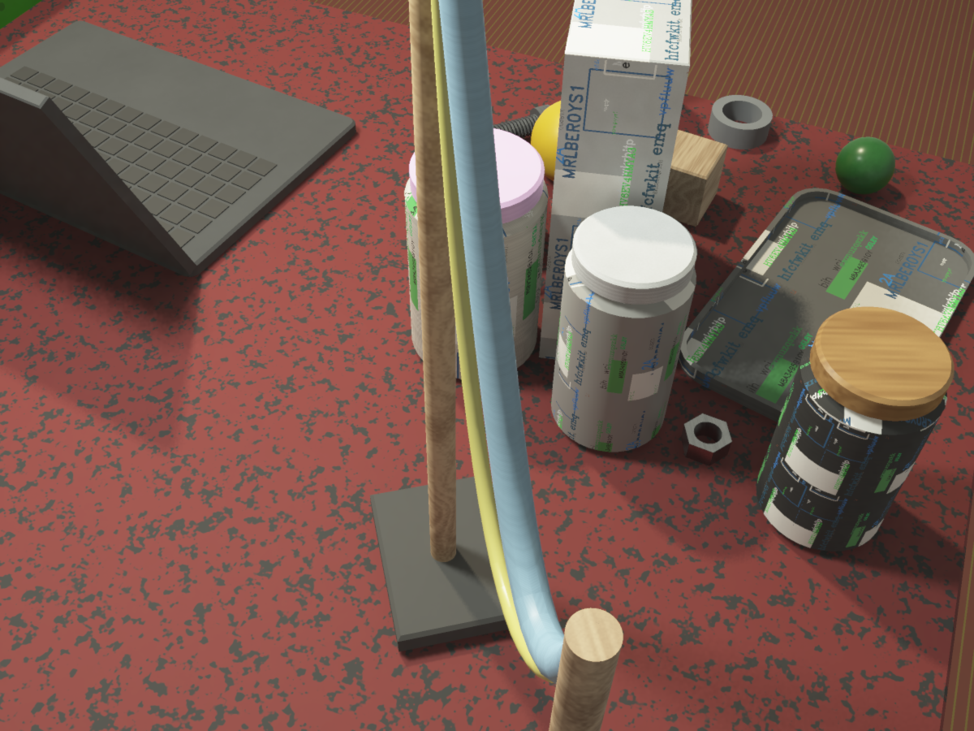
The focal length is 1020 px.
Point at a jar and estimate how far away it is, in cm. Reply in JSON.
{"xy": [622, 326], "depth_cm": 53.1}
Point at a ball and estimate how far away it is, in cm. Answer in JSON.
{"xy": [865, 166], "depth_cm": 75.7}
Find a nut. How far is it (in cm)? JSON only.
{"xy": [709, 430], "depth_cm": 62.2}
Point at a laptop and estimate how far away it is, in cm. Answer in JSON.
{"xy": [156, 141], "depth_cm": 79.3}
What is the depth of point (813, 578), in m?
0.56
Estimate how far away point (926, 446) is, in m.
0.62
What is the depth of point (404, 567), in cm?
54.4
